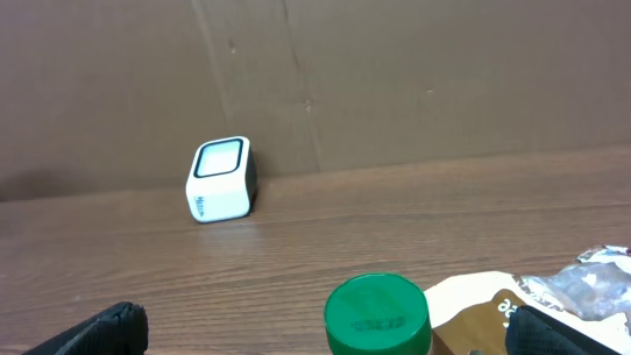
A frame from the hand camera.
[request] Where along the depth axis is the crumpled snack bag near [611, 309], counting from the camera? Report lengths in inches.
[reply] 9.7
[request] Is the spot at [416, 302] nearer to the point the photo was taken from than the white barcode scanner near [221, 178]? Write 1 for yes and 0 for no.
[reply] 1
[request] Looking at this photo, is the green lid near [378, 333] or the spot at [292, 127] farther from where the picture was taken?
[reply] spot at [292, 127]
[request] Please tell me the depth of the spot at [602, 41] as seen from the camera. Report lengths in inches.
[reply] 18.8
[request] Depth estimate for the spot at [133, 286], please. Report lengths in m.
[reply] 0.455
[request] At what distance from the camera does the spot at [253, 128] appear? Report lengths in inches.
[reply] 25.7
